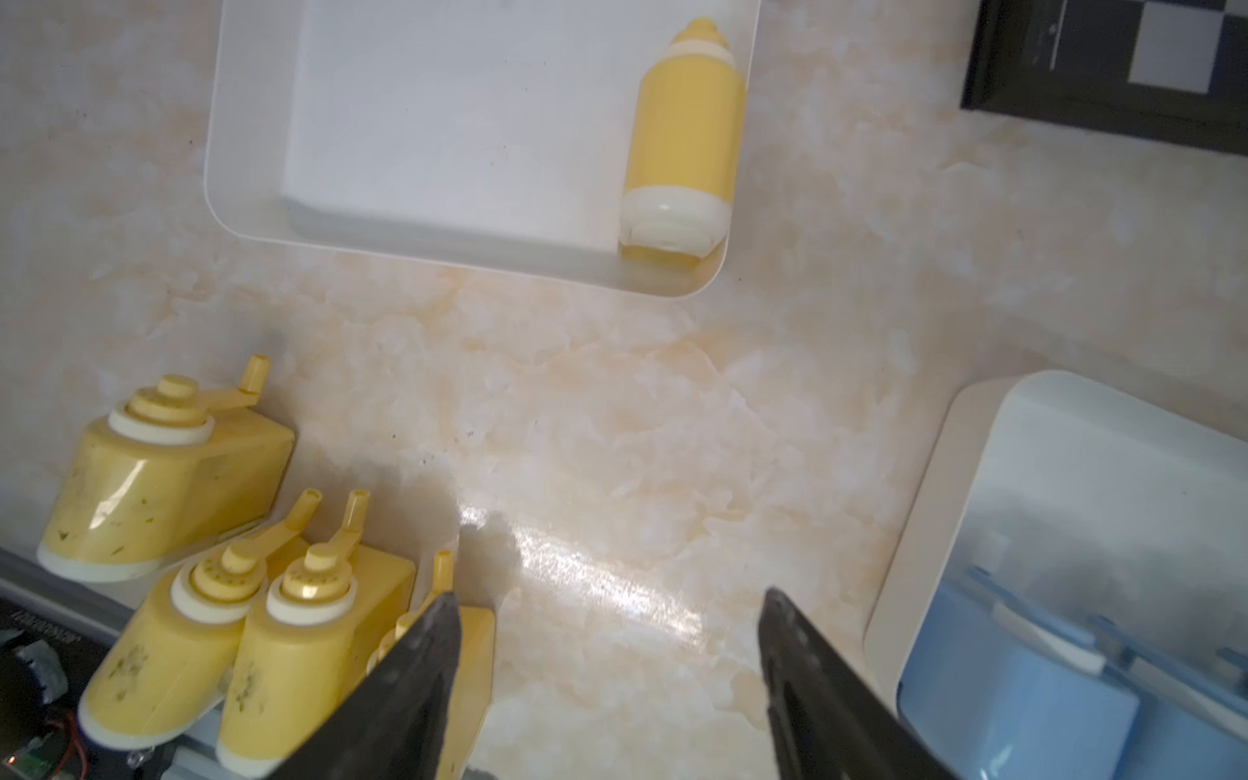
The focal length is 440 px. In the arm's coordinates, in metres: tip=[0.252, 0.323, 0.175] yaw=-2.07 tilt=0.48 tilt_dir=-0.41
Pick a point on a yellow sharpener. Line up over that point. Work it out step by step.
Yellow sharpener: at (162, 675)
Where the gripper would land: (626, 473)
Gap right in the image ≈ -0.192 m
Gap up in the image ≈ -0.066 m
Image right, in the arm's axes = (cos(yaw), sin(yaw)) = (cos(-2.07), sin(-2.07)) = (-0.479, -0.878)
Image up, in the arm's axes = (-sin(yaw), cos(yaw)) = (0.878, -0.479)
Move = gap right × image right + gap up × image up = -0.192 × (-0.479, -0.878) + (-0.066) × (0.878, -0.479) = (0.034, 0.200) m
New position = tip + move = (0.252, 0.323) + (0.034, 0.200) = (0.286, 0.523) m
Distance to move = √(0.034² + 0.200²) = 0.203 m
Lined up before moving (within 0.02 m)? 0.203 ≥ 0.02, so no
